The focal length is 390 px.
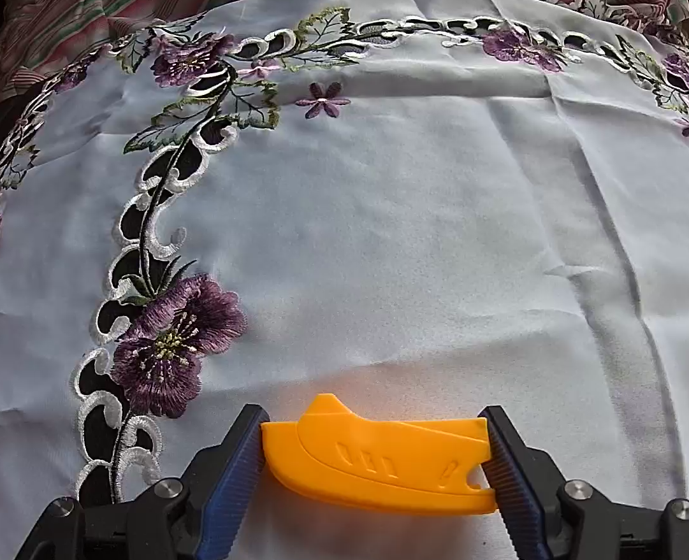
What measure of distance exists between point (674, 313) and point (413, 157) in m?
0.146

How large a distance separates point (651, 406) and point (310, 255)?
154 millimetres

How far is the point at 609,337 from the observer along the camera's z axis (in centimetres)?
13.1

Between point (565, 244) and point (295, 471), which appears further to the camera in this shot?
point (565, 244)

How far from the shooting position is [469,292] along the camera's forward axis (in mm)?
146

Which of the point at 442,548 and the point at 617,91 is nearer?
the point at 442,548

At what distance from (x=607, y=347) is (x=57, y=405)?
0.233m

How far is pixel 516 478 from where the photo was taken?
76 millimetres

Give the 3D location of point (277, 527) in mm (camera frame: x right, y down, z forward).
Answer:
(-24, 81, 110)

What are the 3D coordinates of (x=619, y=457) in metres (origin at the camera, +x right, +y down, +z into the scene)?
(0.103, 0.065, 0.109)

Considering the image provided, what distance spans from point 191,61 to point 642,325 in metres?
0.313

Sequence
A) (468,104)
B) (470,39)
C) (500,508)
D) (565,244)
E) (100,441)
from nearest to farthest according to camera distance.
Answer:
(500,508)
(100,441)
(565,244)
(468,104)
(470,39)

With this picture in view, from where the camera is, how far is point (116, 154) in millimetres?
195

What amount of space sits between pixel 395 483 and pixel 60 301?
6.66 inches

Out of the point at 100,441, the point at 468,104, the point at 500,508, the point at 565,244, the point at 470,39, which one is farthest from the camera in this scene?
the point at 470,39

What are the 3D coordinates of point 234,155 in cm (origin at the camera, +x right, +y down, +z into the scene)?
(-5.6, -6.3, 18.7)

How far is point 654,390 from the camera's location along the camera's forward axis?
0.386ft

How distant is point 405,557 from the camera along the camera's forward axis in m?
0.102

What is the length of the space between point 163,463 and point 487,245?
0.154 m

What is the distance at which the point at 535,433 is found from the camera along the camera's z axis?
0.118m

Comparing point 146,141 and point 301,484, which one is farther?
point 146,141

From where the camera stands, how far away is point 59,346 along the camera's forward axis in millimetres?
143

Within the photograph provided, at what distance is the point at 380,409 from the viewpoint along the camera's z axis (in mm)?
128
